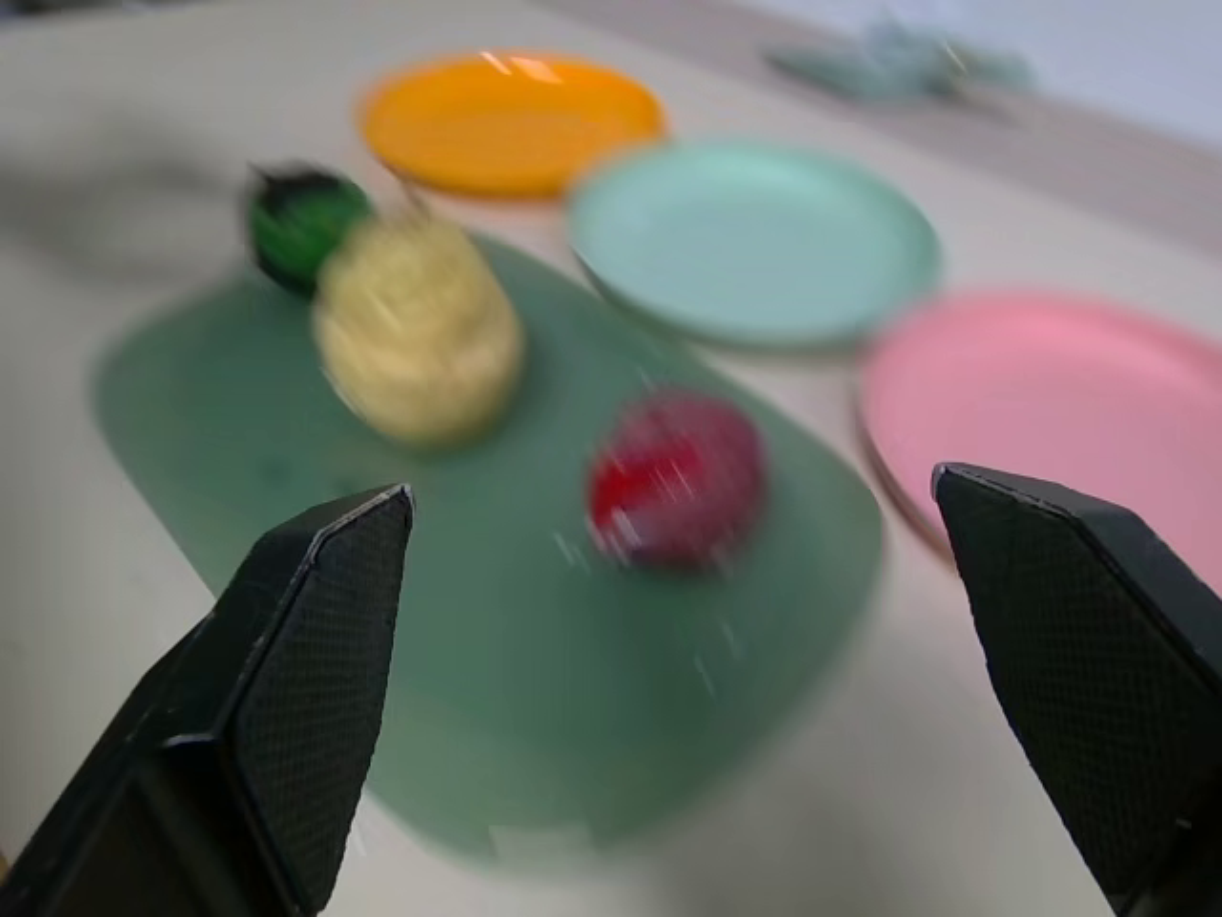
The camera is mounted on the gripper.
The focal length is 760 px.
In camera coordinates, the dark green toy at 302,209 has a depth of 322 millimetres.
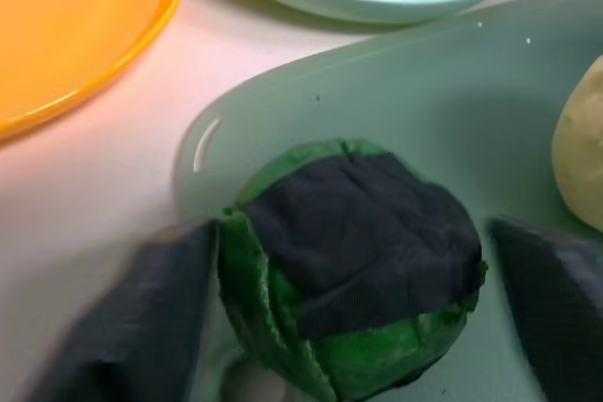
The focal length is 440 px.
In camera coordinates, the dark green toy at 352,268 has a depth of 78 millimetres.
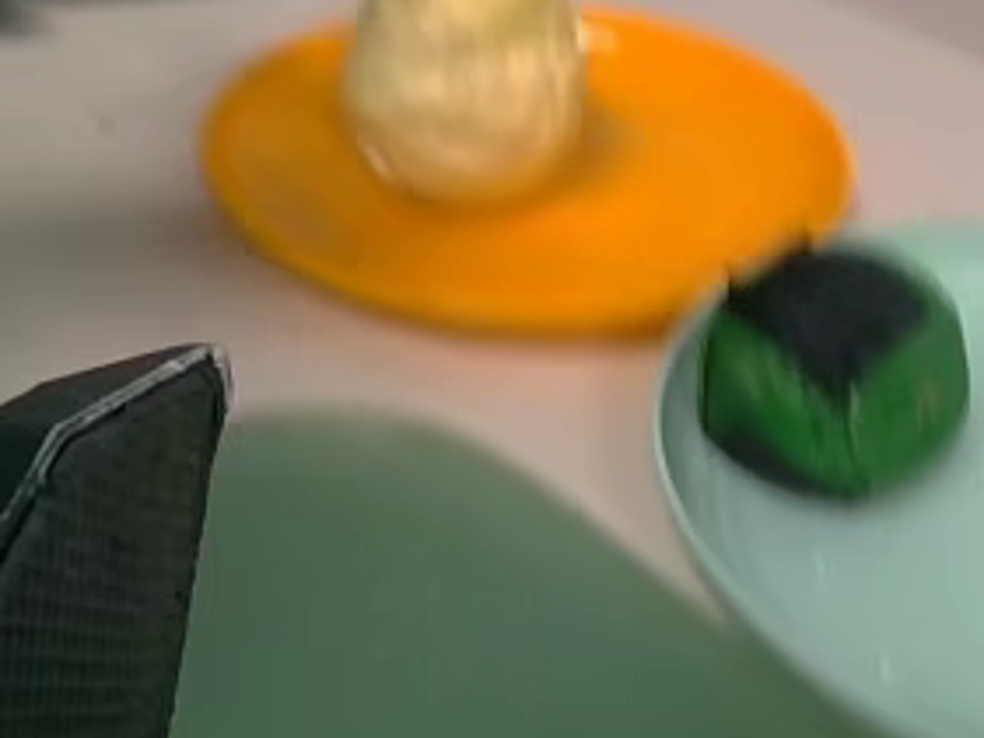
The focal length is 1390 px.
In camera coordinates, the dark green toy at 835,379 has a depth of 293 millimetres.
